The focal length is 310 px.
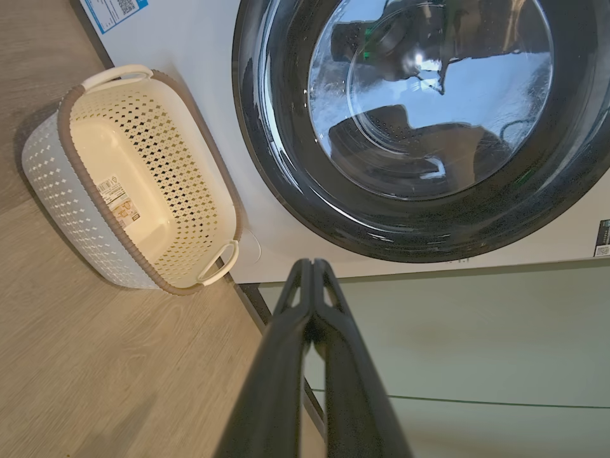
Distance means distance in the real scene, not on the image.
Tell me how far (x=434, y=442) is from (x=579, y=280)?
0.643 metres

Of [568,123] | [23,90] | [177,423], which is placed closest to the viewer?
[568,123]

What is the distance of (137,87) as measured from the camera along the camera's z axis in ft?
1.430

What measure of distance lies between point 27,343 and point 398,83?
568 mm

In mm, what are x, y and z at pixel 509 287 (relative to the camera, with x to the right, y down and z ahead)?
(332, 95, 493)

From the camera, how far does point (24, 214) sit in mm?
389

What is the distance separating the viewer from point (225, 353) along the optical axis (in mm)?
688

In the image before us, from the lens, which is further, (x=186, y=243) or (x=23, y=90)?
(x=186, y=243)

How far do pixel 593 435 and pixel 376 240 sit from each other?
0.686 metres

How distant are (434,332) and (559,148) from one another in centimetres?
39.4

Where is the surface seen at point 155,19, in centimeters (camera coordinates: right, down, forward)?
(-21.5, -30.2, 43.4)

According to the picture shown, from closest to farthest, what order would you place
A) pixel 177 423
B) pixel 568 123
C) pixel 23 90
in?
1. pixel 568 123
2. pixel 23 90
3. pixel 177 423

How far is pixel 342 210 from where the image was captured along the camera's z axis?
476 millimetres

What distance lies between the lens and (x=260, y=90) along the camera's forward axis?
41.8 centimetres

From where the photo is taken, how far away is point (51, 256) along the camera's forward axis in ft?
1.347

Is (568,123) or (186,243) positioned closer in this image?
(568,123)

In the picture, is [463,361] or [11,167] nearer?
[11,167]

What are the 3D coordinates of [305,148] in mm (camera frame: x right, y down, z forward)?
(2, -118, 454)

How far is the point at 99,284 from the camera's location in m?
0.463

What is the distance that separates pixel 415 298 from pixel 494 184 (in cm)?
25.7

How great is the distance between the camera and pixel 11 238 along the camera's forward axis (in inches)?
14.70

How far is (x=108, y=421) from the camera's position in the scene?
17.64 inches

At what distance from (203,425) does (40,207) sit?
0.478m
